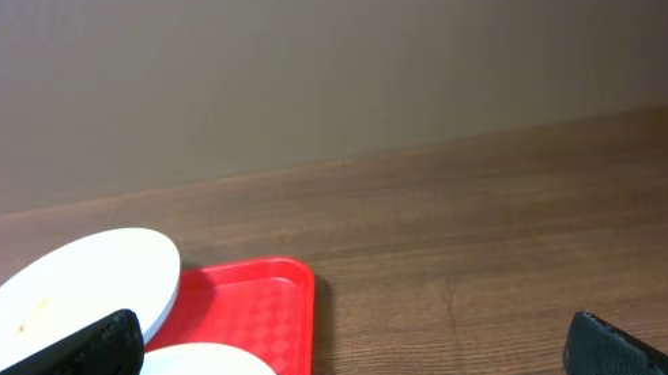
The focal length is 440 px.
What's the forward offset of the tray seen at x=256, y=302 from the fingertips along the tool axis?
[A] 23cm
[B] 33cm
[A] 23cm
left/right distance from the fingertips to the tray seen at x=256, y=302
[A] 9cm right
[B] 9cm left
[B] 9cm left
